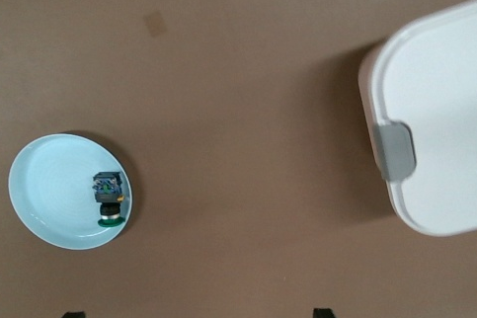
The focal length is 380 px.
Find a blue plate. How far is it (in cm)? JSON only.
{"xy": [50, 194], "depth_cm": 58.6}
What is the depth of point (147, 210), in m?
0.595
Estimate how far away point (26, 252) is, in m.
0.623
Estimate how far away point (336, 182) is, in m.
0.573
